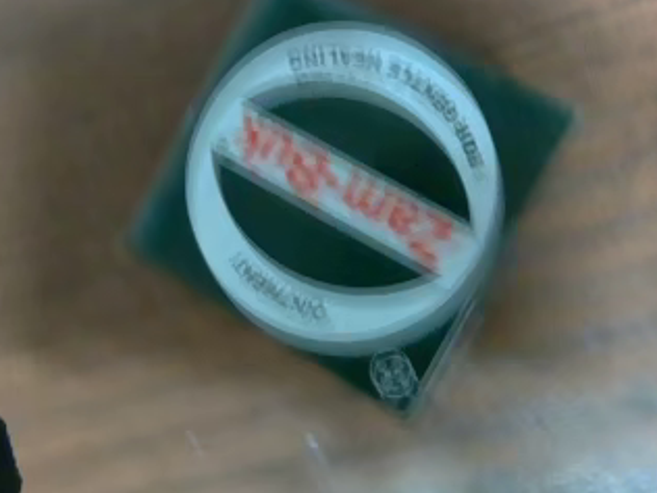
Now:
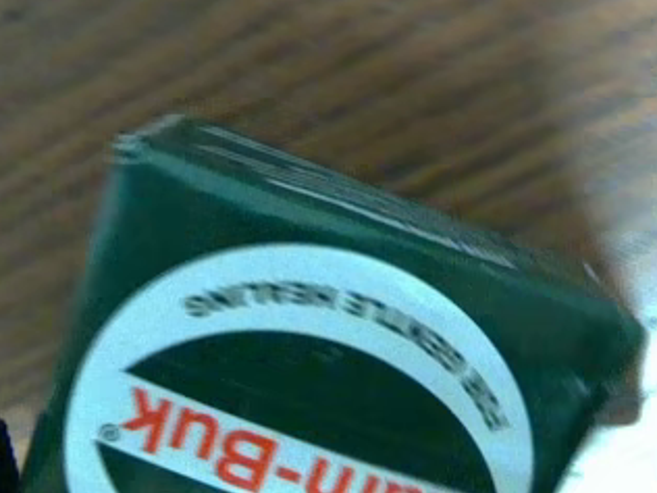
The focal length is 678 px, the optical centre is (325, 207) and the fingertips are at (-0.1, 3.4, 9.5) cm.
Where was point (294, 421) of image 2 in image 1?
[341, 142]
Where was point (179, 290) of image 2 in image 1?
[285, 52]
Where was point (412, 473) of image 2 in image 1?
[414, 190]
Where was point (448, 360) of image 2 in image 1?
[447, 113]
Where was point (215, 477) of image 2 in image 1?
[286, 181]
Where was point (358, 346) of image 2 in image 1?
[390, 97]
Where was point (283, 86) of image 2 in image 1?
out of view
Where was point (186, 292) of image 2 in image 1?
[289, 54]
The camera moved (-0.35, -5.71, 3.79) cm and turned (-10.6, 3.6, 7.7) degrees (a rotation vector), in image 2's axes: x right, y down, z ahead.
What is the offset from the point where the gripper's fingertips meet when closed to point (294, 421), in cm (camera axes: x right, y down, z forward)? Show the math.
Match in image 1: (341, 142)
Lens distortion: small
Corrected for the turn = (341, 142) rotated by (10.6, -3.6, -7.7) degrees = (280, 13)
Disparity in y = 13 − 421 = -408 px
Pixels from centre = 13 − 207 = -194 px
Depth = (focal length × move down − pixels from centre × move ahead) / disparity = (678 × (-5.71) − (-194) × 3.79) / (-408) = (-3871.38 − (-735.26)) / (-408) = -3136.12 / (-408) = 7.7 cm
Right of the camera = (x − centre x) × depth / focal length = (294 − 325) × 7.7 / 678 = -0.4 cm
Down from the camera = (y − centre y) × depth / focal length = (421 − 207) × 7.7 / 678 = 2.4 cm
Offset = (right, down, depth) − fingertips = (-0.4, 2.4, 7.7) − (-0.1, 3.4, 9.5) = (-0.3, -1.0, -1.8) cm
Is that point where the fingertips would close? maybe
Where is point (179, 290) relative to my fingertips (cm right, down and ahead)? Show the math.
Match in image 1: (285, 52)
Lens distortion: small
Corrected for the turn = (285, 52) rotated by (10.6, -3.6, -7.7) degrees = (207, -78)
Disparity in y = -78 − 290 = -368 px
Pixels from centre = -78 − 207 = -285 px
Depth = (focal length × move down − pixels from centre × move ahead) / disparity = (678 × (-5.71) − (-285) × 3.79) / (-368) = (-3871.38 − (-1080.15)) / (-368) = -2791.23 / (-368) = 7.6 cm
Right of the camera = (x − centre x) × depth / focal length = (179 − 325) × 7.6 / 678 = -1.6 cm
Down from the camera = (y − centre y) × depth / focal length = (290 − 207) × 7.6 / 678 = 0.9 cm
Offset = (right, down, depth) − fingertips = (-1.6, 0.9, 7.6) − (-0.1, 3.4, 9.5) = (-1.5, -2.5, -1.9) cm
Is that point where the fingertips would close? no
